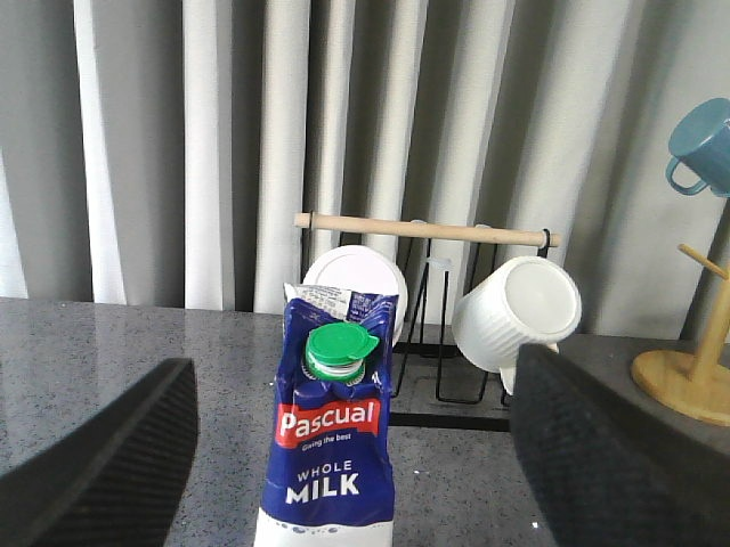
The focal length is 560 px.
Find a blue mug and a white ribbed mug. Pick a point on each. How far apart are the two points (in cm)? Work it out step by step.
Blue mug: pixel (700, 137), depth ≈ 52.1 cm
White ribbed mug: pixel (526, 302), depth ≈ 45.7 cm
Difference across the image ≈ 23.1 cm
Depth difference = 52.1 - 45.7 = 6.4 cm
Straight-line distance = sqrt(difference across the image^2 + depth difference^2) = sqrt(23.1^2 + 6.4^2) = 24.0 cm
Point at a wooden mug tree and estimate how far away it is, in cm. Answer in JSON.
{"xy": [688, 382], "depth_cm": 61.6}
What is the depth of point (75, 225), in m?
0.675
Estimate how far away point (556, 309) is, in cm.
46.0
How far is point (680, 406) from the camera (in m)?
0.581
